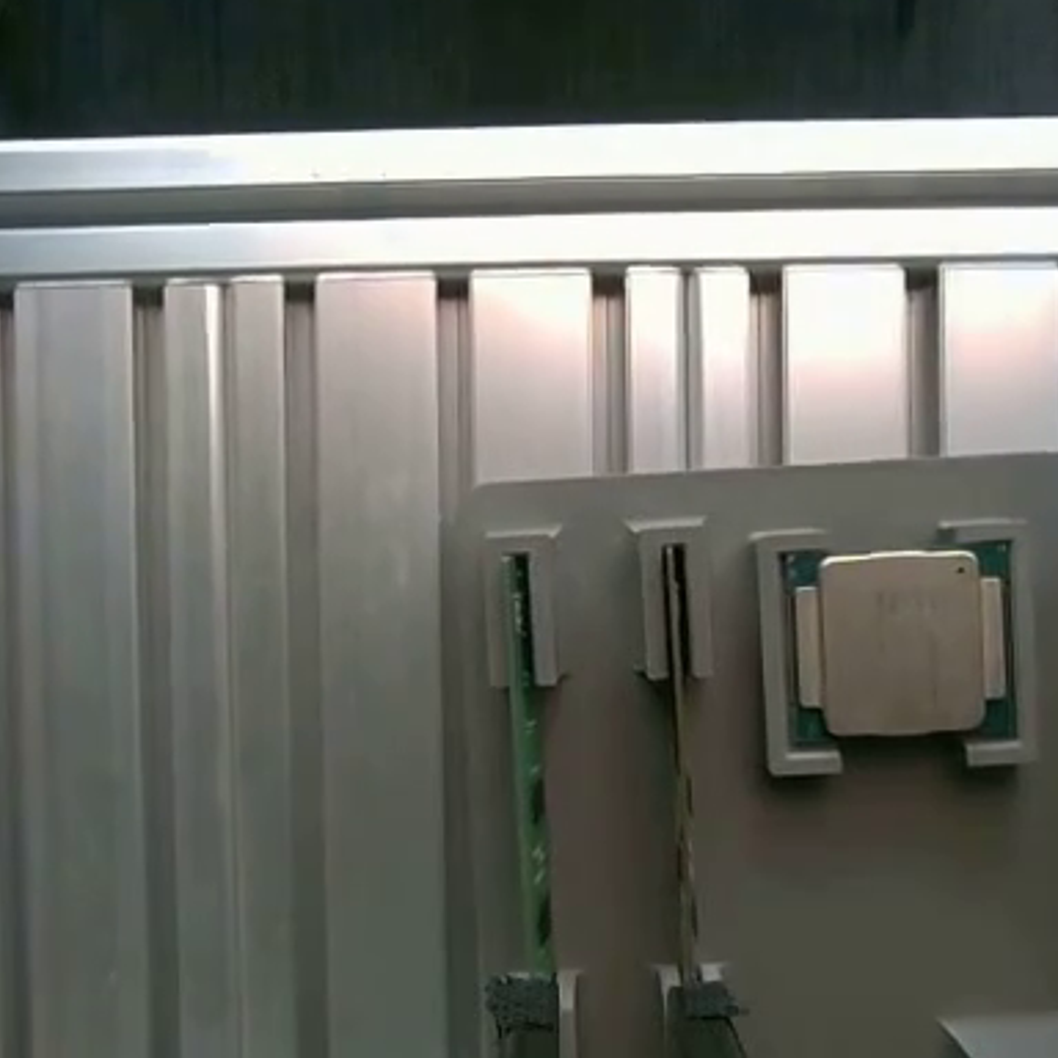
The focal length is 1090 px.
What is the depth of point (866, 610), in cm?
25.6
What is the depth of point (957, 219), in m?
0.276
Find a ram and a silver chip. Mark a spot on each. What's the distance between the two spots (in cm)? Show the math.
Ram: at (679, 819), depth ≈ 26.7 cm
Silver chip: at (905, 640), depth ≈ 25.6 cm
Difference in the image plane ≈ 6.8 cm
Depth difference = 26.7 - 25.6 = 1.1 cm
Distance = √(difference in the image plane² + depth difference²) = √(6.8² + 1.1²) = 6.9 cm
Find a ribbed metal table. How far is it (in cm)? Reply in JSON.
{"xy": [95, 767], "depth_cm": 28.3}
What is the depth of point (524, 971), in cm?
27.1
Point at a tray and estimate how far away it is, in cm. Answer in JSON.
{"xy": [894, 927], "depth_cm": 27.2}
